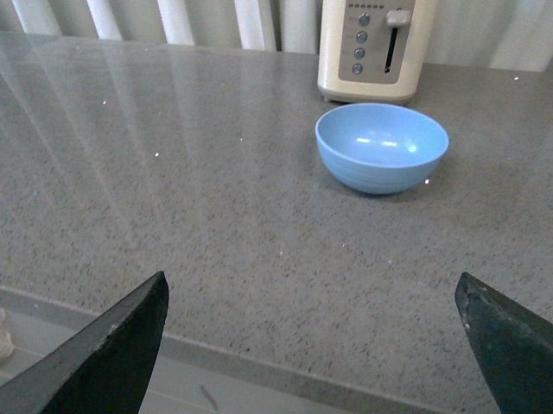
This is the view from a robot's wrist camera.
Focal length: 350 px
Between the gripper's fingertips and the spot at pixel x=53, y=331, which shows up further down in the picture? The spot at pixel x=53, y=331.
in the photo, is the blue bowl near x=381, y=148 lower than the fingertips No.
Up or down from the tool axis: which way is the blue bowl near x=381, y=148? Down.
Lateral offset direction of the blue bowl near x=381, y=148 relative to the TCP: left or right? Right.
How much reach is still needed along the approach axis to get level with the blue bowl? 0.313m.
